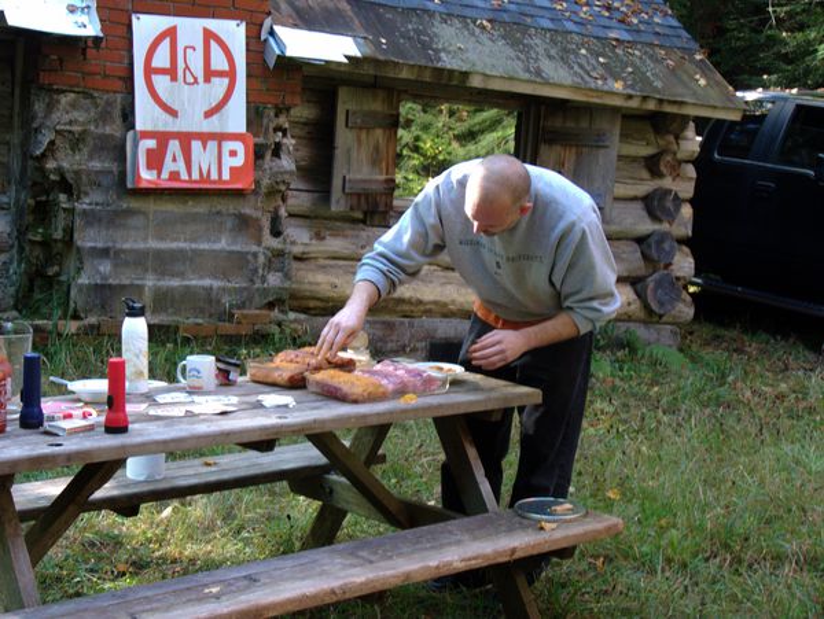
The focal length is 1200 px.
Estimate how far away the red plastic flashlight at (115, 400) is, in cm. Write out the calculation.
Edge pixels: (116, 357), (116, 434)
Real size ≈ 22.1 cm
Size in pixels = 434 − 357 = 77 px
Distance from the camera = focal length × real size / size in pixels = 1200 × 22.1 / 77 = 344.4 cm
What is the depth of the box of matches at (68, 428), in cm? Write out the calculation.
Edge pixels: (43, 431), (95, 423)
Real size ≈ 15.2 cm
Size in pixels = √((95 − 43)² + (431 − 423)²) = 53 px
Distance from the camera = focal length × real size / size in pixels = 1200 × 15.2 / 53 = 344.2 cm
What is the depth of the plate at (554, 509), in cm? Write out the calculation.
Edge pixels: (513, 508), (586, 511)
Real size ≈ 26.4 cm
Size in pixels = √((586 − 513)² + (511 − 508)²) = 73 px
Distance from the camera = focal length × real size / size in pixels = 1200 × 26.4 / 73 = 434.0 cm
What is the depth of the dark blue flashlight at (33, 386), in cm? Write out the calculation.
Edge pixels: (31, 352), (31, 429)
Real size ≈ 22.4 cm
Size in pixels = 429 − 352 = 77 px
Distance from the camera = focal length × real size / size in pixels = 1200 × 22.4 / 77 = 349.1 cm
